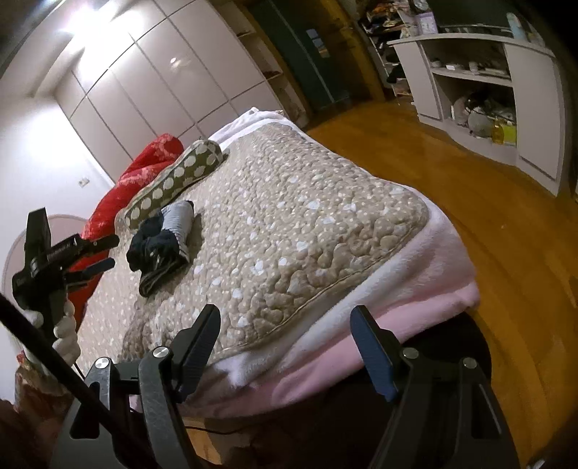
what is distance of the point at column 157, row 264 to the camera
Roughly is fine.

12 inches

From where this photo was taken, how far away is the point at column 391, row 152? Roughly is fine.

47 inches

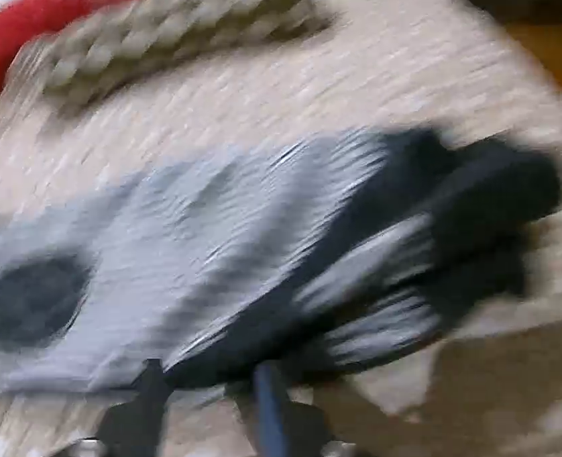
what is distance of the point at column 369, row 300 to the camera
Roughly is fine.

6 inches

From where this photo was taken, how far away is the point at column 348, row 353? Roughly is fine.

6 inches

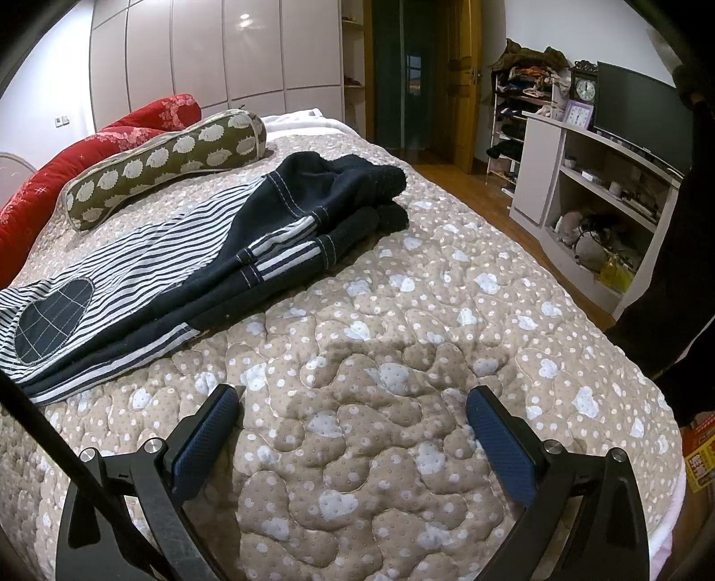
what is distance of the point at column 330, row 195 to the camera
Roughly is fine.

6 inches

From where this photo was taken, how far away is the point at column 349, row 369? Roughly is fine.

5 inches

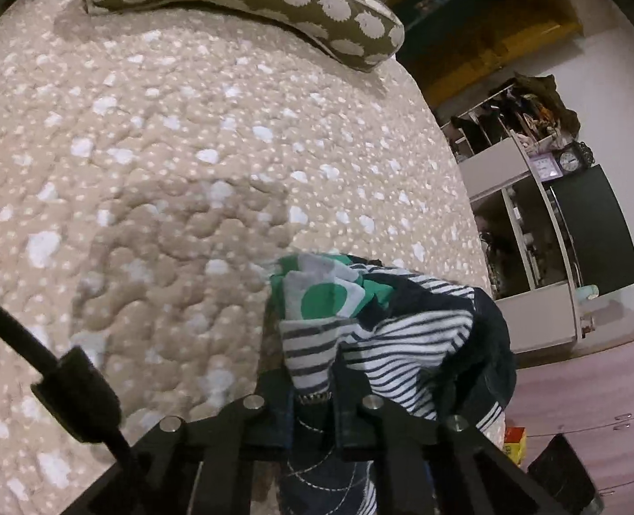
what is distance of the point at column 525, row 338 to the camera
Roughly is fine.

39 inches

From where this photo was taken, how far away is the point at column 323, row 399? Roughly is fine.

4 inches

